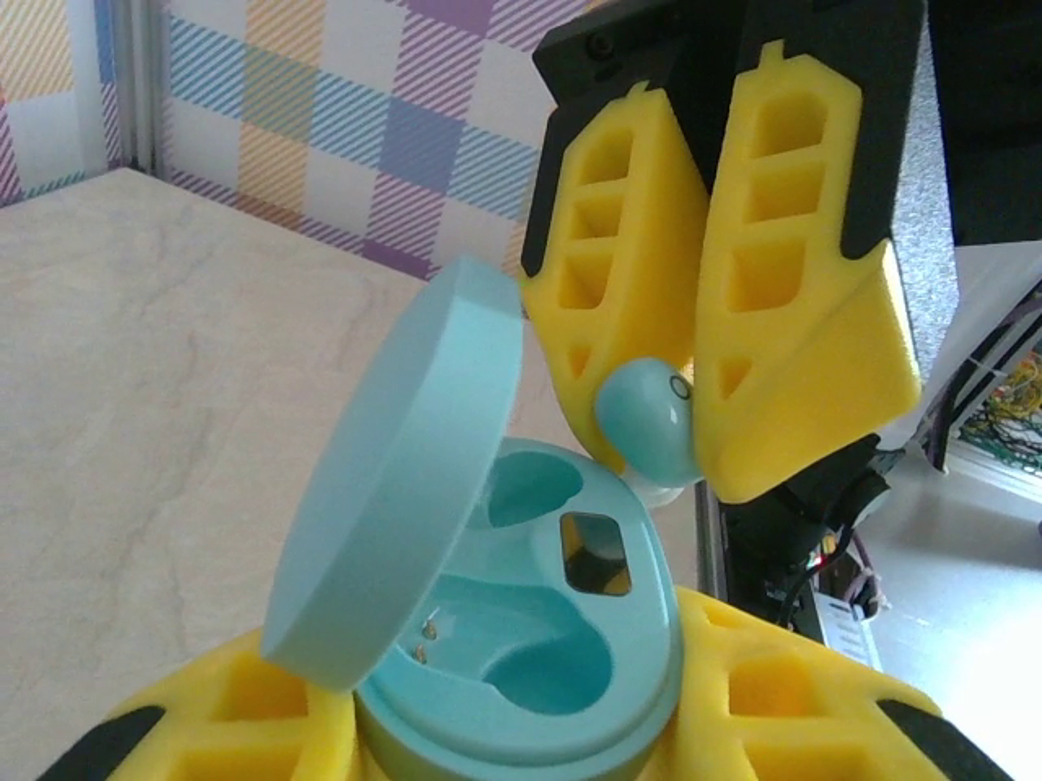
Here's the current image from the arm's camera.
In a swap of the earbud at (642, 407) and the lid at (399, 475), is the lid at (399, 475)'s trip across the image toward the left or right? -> right
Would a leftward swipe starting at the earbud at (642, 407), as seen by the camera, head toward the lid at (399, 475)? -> yes
